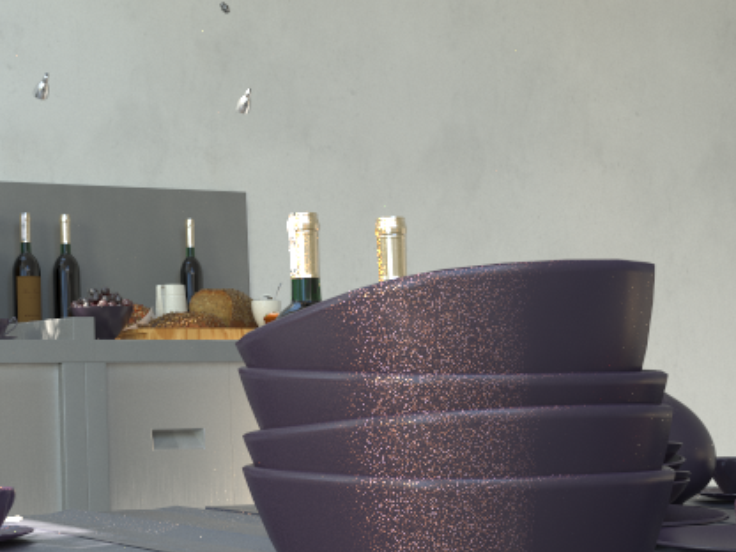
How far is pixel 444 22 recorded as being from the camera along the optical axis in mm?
4803

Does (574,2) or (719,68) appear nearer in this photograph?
(574,2)

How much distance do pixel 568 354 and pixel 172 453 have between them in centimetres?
278

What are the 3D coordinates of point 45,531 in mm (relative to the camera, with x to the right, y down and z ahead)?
(-340, 273, 1616)

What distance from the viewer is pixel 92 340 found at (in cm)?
339

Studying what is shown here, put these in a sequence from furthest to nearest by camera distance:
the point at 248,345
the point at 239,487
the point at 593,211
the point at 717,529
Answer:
the point at 593,211 → the point at 239,487 → the point at 717,529 → the point at 248,345

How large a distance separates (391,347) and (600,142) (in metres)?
4.42

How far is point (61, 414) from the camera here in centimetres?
334

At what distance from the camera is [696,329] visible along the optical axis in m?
5.30

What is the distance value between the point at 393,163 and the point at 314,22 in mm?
473

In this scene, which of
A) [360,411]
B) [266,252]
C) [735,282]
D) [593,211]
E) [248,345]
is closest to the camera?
[360,411]

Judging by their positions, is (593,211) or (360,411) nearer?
(360,411)

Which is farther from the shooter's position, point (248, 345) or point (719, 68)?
point (719, 68)

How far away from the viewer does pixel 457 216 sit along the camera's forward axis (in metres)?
4.77

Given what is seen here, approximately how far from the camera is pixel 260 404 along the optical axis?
2.86 feet

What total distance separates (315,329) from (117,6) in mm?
3464

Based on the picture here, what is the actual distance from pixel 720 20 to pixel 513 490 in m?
4.91

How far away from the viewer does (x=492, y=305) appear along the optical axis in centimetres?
78

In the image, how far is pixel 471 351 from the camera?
0.78 m

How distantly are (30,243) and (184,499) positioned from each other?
84 centimetres

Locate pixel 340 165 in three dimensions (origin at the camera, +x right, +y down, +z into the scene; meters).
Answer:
(-0.08, -0.32, 4.54)

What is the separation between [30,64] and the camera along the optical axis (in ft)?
13.0

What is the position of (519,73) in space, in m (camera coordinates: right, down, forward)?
(0.44, -0.62, 4.96)
